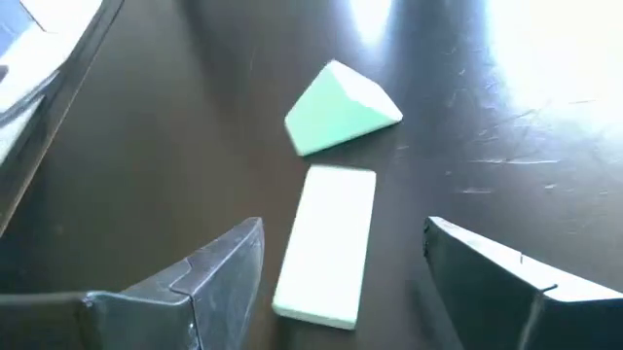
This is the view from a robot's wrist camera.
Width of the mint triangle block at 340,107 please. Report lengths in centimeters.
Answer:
3.9 centimeters.
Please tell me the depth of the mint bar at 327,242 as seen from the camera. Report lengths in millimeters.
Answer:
123 millimeters.
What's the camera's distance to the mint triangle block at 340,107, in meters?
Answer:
0.156 meters.
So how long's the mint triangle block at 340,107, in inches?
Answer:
2.3 inches.
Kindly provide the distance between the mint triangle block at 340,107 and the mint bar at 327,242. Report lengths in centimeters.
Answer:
6.9 centimeters.
